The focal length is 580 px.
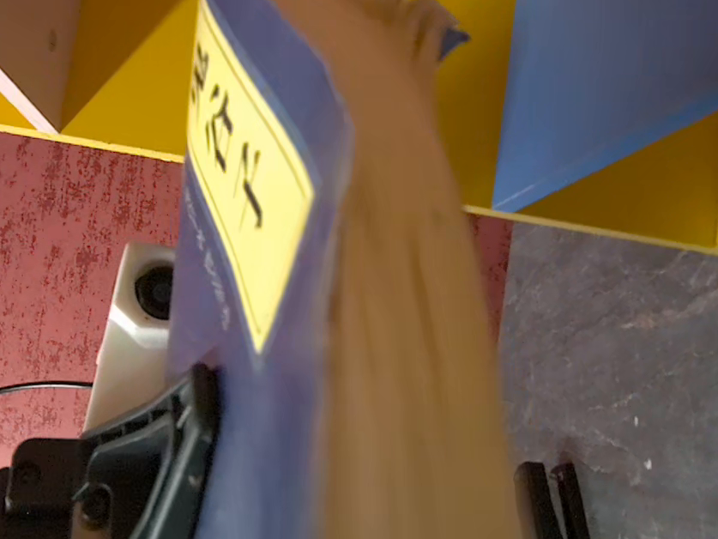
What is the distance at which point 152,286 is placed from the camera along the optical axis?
0.20 m

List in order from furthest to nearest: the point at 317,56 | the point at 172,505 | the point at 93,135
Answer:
the point at 93,135, the point at 172,505, the point at 317,56

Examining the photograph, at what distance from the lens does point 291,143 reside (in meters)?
0.08

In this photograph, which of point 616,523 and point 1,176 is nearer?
point 616,523

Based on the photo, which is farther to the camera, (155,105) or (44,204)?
(44,204)

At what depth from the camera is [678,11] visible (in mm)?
223

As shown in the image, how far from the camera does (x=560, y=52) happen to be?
30.2 cm

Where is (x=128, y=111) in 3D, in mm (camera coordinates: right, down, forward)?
(-131, -83, 314)

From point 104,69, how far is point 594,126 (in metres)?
0.25

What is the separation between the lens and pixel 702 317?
389 mm

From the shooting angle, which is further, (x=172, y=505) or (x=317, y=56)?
(x=172, y=505)

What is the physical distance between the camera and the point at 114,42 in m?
0.32

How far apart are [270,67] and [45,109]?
9.86 inches

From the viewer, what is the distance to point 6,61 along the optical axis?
237mm

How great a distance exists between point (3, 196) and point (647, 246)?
2.097 ft

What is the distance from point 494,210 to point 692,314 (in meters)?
0.15

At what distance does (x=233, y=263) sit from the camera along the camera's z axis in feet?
0.34

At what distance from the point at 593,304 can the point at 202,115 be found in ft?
1.46

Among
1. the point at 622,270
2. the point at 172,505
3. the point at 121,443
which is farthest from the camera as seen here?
the point at 622,270

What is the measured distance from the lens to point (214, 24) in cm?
11.4

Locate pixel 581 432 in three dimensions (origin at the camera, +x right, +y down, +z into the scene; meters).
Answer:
(0.172, 0.122, 0.487)

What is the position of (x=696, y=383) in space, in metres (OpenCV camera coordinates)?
(0.199, 0.066, 0.382)

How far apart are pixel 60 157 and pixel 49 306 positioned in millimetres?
163
